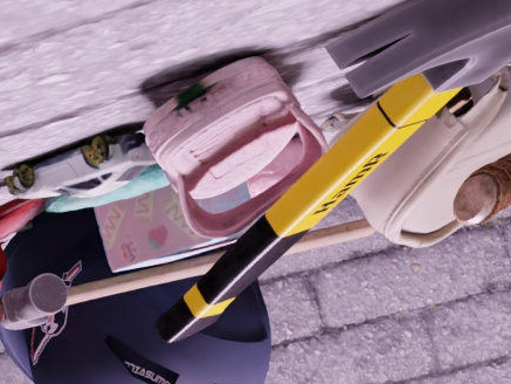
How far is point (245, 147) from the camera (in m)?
0.582
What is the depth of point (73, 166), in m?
0.657
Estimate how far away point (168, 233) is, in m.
0.816
